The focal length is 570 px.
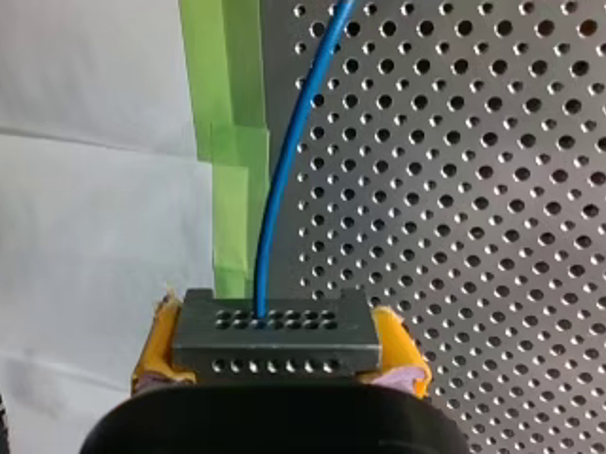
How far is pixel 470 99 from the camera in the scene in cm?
33.1

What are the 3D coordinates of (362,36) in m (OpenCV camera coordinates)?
(0.033, -0.107, 0.329)

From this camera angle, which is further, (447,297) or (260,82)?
(447,297)

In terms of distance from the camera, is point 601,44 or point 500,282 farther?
point 500,282

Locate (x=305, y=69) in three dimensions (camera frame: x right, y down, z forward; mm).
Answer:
(1, -94, 344)

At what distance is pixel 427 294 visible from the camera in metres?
0.392

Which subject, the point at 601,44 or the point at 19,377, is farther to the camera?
the point at 19,377

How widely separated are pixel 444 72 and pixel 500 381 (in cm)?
22.0

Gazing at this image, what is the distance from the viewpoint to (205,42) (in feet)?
1.151

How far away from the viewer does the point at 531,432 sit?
422 mm

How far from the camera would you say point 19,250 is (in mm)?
477

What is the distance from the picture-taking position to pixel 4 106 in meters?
0.409

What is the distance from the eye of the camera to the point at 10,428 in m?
0.615

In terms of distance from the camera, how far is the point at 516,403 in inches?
16.30

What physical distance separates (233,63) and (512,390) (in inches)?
11.63

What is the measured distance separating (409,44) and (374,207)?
10.1 centimetres

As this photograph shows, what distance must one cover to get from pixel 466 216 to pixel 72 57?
0.278 m
